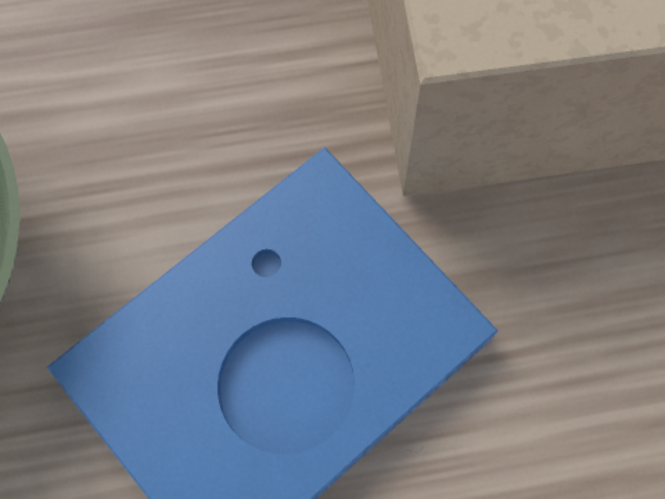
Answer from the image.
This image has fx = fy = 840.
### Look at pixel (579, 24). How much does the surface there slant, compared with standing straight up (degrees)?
90

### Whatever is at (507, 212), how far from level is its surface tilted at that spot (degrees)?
0

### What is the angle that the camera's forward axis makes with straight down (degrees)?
18

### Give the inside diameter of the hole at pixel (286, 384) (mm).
29

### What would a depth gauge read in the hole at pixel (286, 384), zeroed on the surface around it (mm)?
4

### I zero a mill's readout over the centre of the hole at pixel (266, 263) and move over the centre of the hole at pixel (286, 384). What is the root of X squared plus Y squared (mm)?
27

